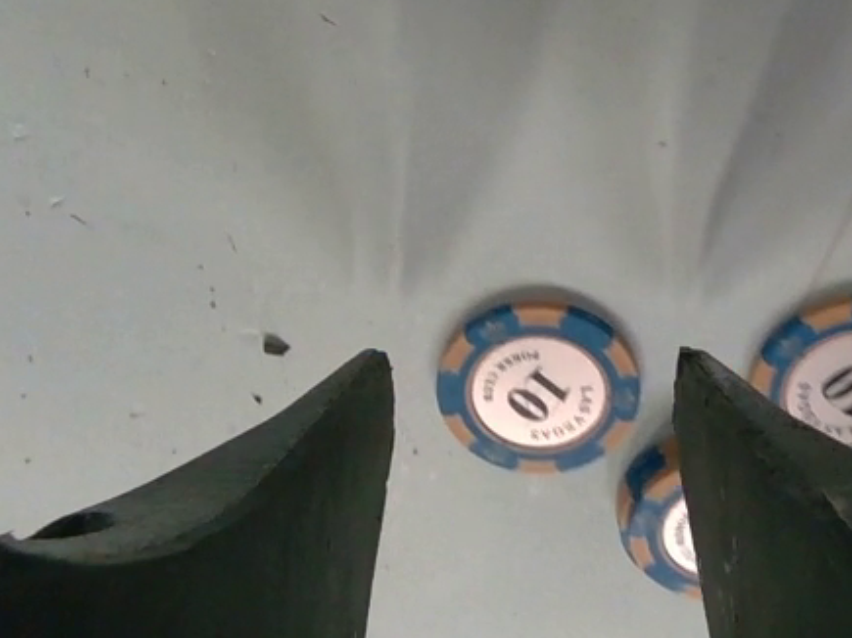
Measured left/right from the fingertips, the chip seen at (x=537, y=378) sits 1 mm right.
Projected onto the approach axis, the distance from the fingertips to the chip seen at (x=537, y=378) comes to 7 mm.
